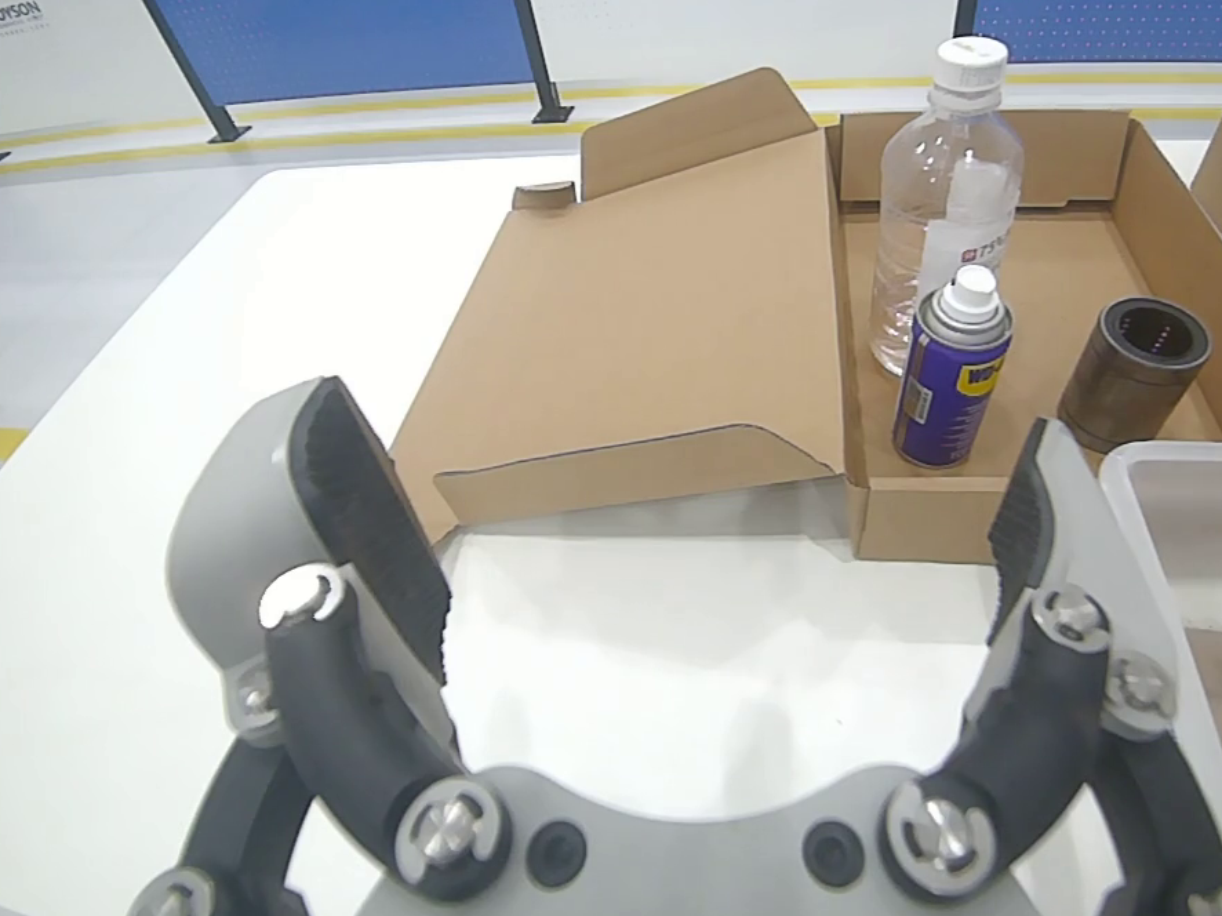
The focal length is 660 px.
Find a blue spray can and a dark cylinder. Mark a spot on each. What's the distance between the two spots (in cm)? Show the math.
Blue spray can: pixel (962, 330), depth ≈ 28.8 cm
Dark cylinder: pixel (1145, 351), depth ≈ 33.1 cm
Difference in the image plane ≈ 11.3 cm
Depth difference = 33.1 − 28.8 = 4.3 cm
Distance = √(difference in the image plane² + depth difference²) = √(11.3² + 4.3²) = 12.1 cm
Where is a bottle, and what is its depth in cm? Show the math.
Position in the image: (949, 174)
Opposite edges: (881, 200), (1014, 211)
Size in the image = √((1014 − 881)² + (211 − 200)²) = 133 px
Actual size ≈ 6.2 cm
Depth = focal length × actual size ÷ size in the image = 660 × 6.2 ÷ 133 = 30.8 cm
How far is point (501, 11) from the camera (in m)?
2.34
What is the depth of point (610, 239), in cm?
49.0
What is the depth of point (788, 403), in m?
0.32
